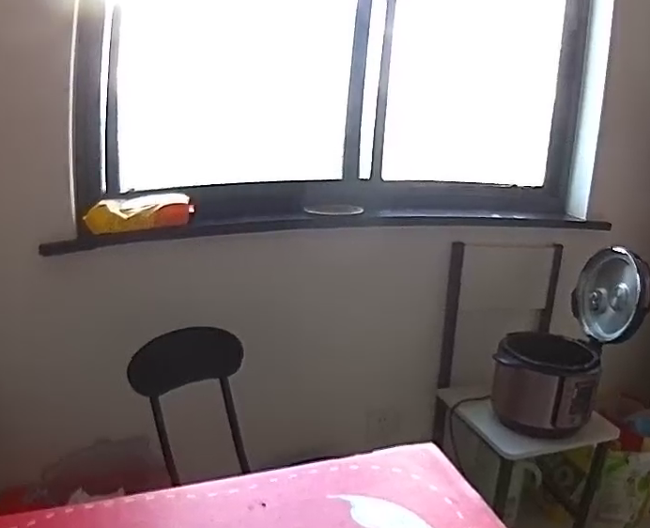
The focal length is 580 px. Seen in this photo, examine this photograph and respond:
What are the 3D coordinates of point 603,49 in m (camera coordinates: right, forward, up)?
(0.791, 1.556, 0.705)

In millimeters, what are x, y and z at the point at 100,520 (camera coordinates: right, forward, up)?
(-292, 634, -294)

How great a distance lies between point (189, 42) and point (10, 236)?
613 mm

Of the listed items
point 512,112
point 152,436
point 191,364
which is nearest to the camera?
point 191,364

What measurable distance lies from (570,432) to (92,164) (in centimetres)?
137.9

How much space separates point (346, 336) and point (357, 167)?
455 mm

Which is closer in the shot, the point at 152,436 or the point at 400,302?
the point at 152,436

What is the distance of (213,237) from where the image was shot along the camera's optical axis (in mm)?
1360

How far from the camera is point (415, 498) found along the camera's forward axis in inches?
26.53

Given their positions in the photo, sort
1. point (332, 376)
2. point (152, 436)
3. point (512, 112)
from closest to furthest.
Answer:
point (152, 436) → point (332, 376) → point (512, 112)

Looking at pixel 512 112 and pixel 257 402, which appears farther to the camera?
pixel 512 112

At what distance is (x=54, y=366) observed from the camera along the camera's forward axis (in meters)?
1.303

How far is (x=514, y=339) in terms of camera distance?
1.468 metres

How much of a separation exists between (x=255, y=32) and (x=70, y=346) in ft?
2.880

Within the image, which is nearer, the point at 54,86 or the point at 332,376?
the point at 54,86

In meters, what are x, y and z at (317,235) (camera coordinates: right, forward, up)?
(-0.021, 1.434, 0.071)

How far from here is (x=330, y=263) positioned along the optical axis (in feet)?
4.796

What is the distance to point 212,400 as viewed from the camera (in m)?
1.443

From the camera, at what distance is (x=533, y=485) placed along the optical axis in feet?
5.490

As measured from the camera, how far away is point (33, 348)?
1.280 meters

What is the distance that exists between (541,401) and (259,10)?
1218 mm

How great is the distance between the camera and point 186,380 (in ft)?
3.756

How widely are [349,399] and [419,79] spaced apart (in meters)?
0.917
